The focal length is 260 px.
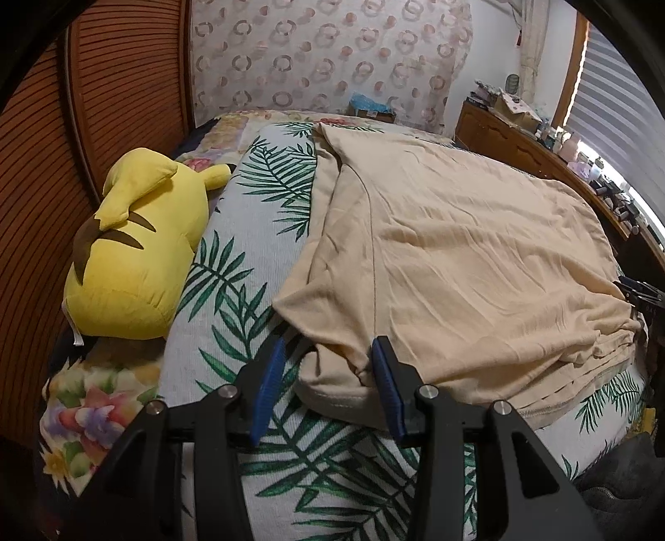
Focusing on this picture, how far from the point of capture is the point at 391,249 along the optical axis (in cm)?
15.9

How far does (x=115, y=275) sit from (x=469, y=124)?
2.453 metres

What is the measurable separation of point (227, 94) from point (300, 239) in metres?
2.079

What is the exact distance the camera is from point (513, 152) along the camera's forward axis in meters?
1.259

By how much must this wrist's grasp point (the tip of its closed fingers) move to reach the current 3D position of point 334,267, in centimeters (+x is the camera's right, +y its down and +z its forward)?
(0.3, -4.0, 1.1)

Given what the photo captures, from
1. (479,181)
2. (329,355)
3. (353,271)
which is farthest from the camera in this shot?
(479,181)

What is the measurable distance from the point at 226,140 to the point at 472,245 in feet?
3.098

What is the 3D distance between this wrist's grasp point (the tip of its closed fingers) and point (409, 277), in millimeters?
60

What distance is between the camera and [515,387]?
10.7cm

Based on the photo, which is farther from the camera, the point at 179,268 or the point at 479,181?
the point at 179,268

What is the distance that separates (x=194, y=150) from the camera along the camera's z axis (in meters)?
0.705

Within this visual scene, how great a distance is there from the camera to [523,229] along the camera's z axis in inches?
8.41

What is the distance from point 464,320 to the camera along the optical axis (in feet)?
0.431

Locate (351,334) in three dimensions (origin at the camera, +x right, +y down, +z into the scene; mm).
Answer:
(10, 28, 119)

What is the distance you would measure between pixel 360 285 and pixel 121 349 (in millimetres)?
387

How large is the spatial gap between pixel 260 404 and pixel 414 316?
3.62 inches

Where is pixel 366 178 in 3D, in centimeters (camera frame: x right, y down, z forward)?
(3.1, -8.4, 20.6)

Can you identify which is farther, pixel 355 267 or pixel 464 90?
pixel 464 90

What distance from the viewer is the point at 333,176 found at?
222 millimetres

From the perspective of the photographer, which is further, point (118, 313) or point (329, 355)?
point (118, 313)

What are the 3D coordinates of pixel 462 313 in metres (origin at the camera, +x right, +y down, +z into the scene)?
(0.077, 0.021, 0.134)

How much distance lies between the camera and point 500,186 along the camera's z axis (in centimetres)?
28.3

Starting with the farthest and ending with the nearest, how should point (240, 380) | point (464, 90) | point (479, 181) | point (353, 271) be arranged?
point (464, 90), point (479, 181), point (353, 271), point (240, 380)

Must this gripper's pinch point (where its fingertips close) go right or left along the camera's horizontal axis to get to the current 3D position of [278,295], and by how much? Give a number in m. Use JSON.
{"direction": "left", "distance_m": 0.028}

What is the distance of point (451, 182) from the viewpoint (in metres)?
0.248

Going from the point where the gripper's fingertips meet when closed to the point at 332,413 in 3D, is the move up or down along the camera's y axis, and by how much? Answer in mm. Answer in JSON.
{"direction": "down", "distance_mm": 28}

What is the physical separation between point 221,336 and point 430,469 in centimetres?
11.2
